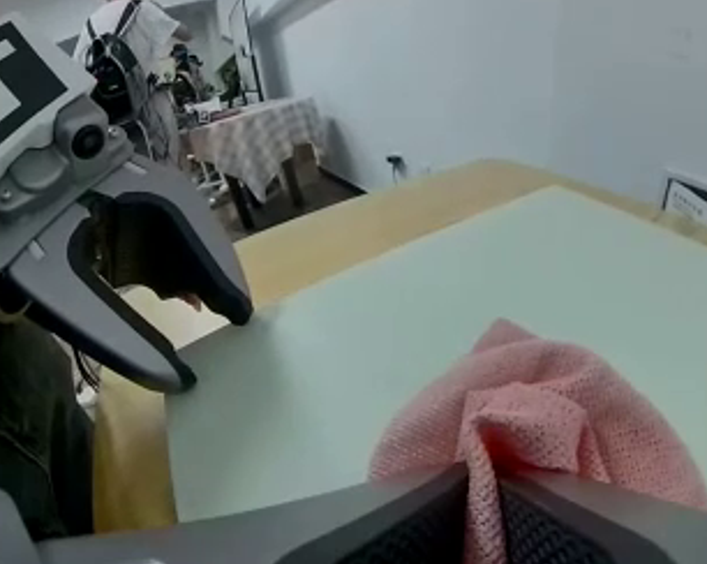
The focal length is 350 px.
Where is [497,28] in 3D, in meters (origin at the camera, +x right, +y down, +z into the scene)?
(0.389, -0.805, 0.891)

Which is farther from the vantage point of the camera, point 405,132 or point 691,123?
point 405,132

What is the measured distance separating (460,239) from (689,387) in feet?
0.553

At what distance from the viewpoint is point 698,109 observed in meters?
0.405

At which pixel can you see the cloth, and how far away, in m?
(541, 414), 0.094 m

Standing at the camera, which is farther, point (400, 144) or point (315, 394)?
point (400, 144)

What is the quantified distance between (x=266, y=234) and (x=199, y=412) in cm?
33.3

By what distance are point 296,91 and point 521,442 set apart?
10.975 feet

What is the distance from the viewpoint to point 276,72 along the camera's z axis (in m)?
3.292

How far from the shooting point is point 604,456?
89 millimetres

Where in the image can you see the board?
(530, 292)

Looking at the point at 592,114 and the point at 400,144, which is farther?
the point at 400,144

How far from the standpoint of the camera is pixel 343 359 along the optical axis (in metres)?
0.166

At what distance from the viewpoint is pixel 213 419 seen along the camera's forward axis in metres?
0.156

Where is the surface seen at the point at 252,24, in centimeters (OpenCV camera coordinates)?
(-115.9, -250.6, 320.5)

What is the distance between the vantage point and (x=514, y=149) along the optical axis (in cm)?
102.9

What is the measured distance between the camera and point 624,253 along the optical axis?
0.173 metres

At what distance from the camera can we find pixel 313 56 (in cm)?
236.1

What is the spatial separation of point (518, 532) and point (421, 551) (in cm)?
2.8
